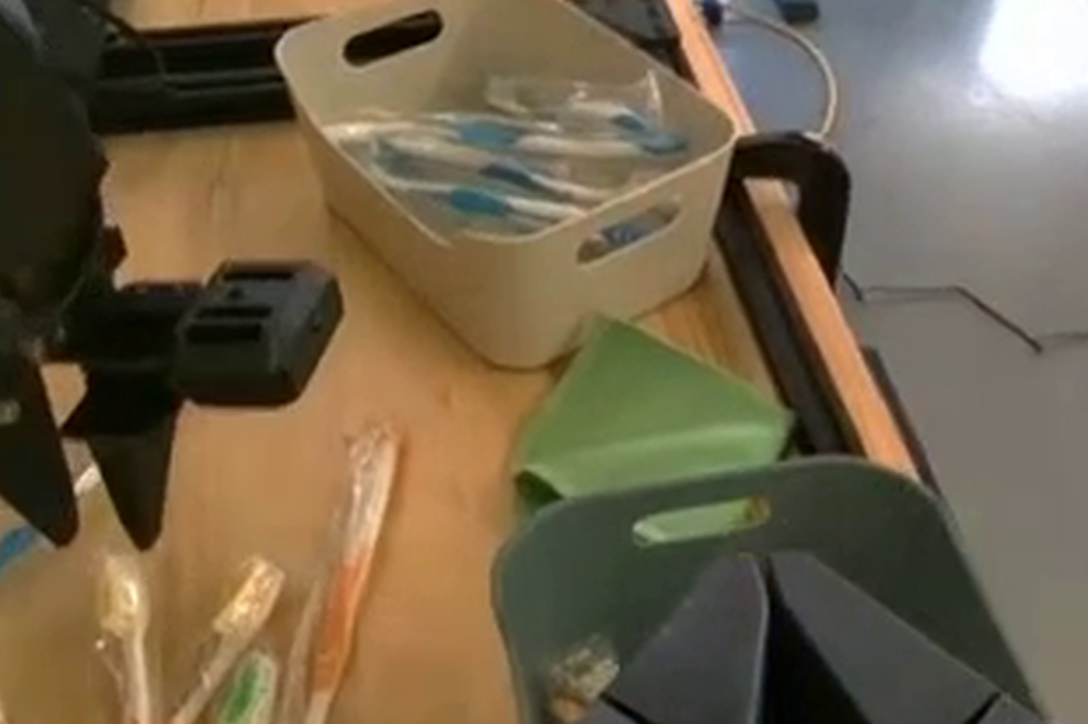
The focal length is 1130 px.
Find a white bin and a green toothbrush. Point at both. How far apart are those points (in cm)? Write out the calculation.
White bin: at (519, 295), depth ≈ 46.2 cm
Green toothbrush: at (246, 701), depth ≈ 37.8 cm
Difference in the image plane ≈ 16.5 cm
Depth difference = 46.2 - 37.8 = 8.4 cm
Straight-line distance = √(difference in the image plane² + depth difference²) = √(16.5² + 8.4²) = 18.5 cm
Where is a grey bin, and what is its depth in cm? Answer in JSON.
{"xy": [589, 578], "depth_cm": 36.8}
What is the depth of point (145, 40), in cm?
62.7
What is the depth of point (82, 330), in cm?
31.7
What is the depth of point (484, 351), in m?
0.49
